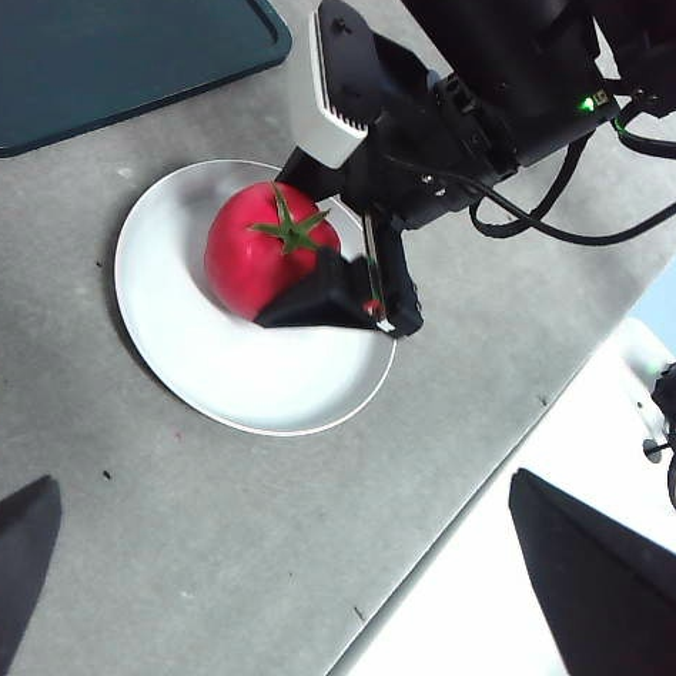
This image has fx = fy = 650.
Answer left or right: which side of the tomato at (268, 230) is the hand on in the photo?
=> right
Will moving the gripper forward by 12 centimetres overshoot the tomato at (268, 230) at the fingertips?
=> no
